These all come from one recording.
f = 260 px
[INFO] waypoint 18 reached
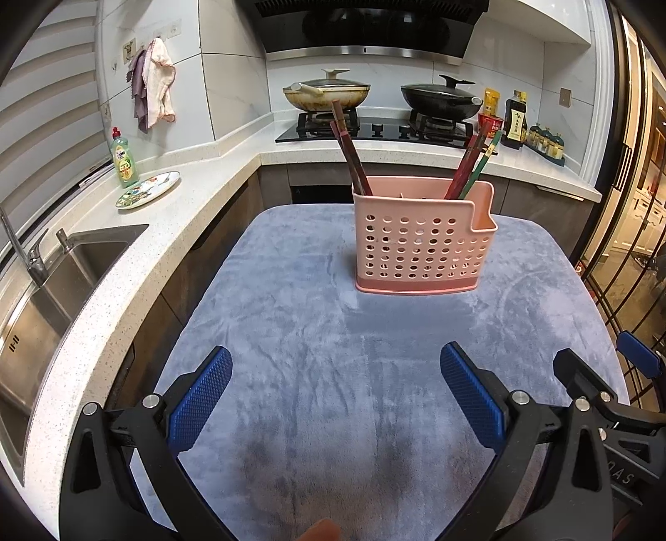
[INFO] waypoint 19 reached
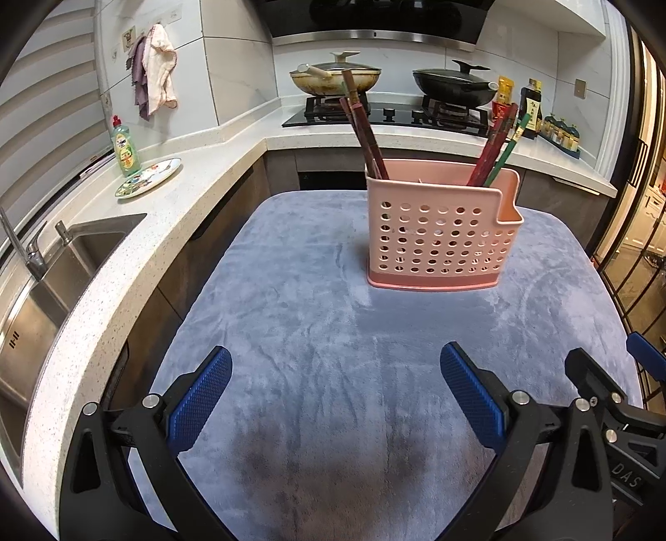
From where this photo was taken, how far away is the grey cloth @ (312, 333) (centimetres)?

28.0 cm

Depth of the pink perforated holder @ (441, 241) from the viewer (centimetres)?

25.7 cm

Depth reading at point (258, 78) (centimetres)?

78.9 cm

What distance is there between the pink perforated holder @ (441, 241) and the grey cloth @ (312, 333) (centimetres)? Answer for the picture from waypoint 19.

17.4 cm

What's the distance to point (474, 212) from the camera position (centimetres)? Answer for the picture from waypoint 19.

22.8 cm

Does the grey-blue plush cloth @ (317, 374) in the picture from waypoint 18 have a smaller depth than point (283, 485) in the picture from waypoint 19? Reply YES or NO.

NO

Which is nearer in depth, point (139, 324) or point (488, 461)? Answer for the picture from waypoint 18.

point (488, 461)

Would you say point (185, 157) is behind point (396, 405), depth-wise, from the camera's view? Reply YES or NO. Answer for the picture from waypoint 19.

YES

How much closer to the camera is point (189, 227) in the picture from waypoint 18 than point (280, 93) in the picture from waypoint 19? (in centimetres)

61.3 cm

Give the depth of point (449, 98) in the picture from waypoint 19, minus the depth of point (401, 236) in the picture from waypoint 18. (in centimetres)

37.5 cm

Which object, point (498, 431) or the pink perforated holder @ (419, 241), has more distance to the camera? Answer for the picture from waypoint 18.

the pink perforated holder @ (419, 241)

